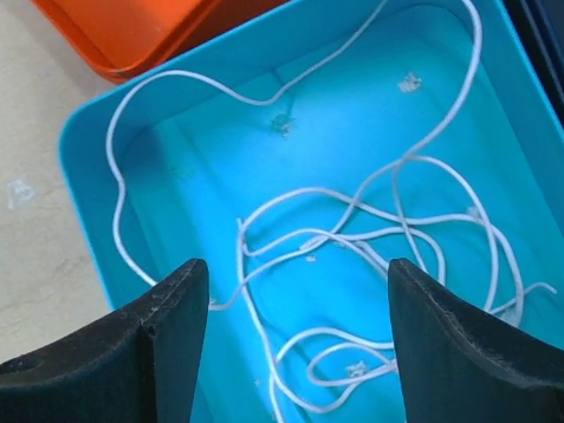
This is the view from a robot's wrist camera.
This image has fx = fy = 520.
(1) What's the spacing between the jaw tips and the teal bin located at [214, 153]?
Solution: From the fingertips, the distance to the teal bin located at [214, 153] comes to 12 centimetres.
